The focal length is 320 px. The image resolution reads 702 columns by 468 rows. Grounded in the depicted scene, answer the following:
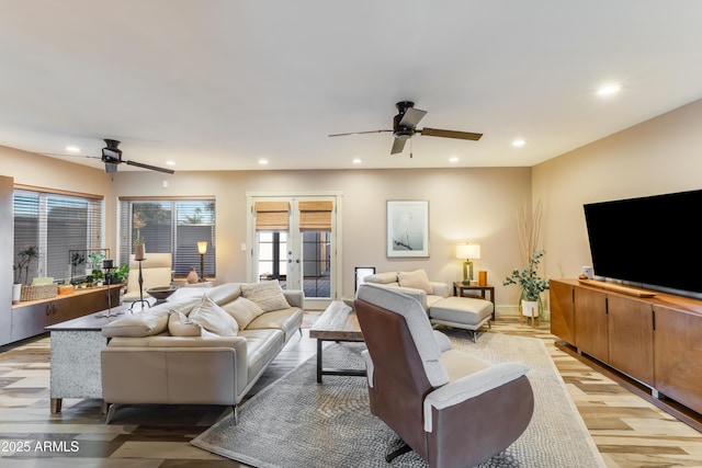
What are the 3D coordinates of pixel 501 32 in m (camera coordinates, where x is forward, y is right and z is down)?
(1.87, 0.89, -1.19)

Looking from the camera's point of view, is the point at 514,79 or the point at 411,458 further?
the point at 514,79

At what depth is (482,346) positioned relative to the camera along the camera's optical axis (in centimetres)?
398

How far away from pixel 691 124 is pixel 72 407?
5.93 metres

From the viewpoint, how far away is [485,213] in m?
5.62

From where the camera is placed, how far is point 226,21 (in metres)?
1.76

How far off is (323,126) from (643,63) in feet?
8.80

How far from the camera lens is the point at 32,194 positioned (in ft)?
15.3

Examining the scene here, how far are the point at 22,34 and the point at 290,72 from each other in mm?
1567

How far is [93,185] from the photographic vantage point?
5.53m

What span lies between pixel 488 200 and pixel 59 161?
7040mm

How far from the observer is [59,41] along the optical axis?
76.2 inches

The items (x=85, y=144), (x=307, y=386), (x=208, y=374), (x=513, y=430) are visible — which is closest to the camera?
(x=513, y=430)

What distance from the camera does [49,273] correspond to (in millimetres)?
4859

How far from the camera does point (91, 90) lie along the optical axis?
102 inches

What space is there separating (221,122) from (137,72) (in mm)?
1045

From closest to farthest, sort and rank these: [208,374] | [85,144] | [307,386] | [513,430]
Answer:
[513,430], [208,374], [307,386], [85,144]

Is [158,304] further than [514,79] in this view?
Yes

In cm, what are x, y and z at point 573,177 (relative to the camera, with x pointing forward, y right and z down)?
(448, 315, -81)

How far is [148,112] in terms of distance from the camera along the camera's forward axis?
121 inches

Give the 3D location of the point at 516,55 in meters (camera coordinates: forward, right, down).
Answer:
(2.11, 1.10, -1.19)

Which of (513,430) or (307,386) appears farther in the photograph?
(307,386)

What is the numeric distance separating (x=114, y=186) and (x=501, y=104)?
655 cm
